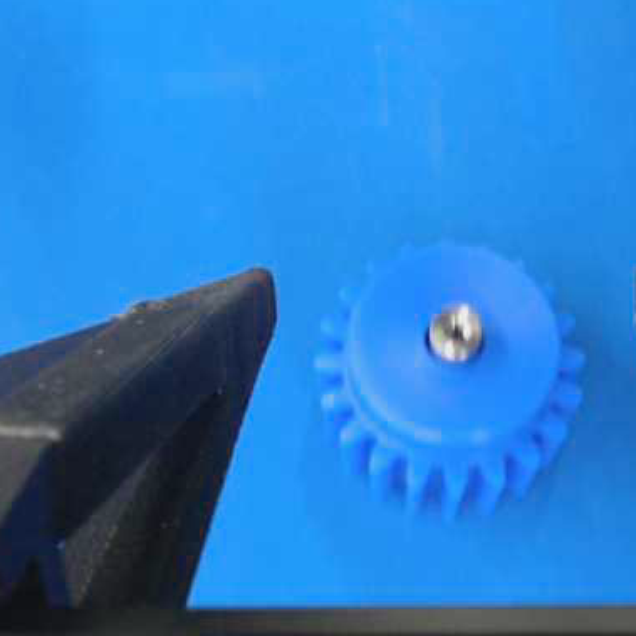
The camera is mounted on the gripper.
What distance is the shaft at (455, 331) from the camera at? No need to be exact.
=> Around 24 cm.
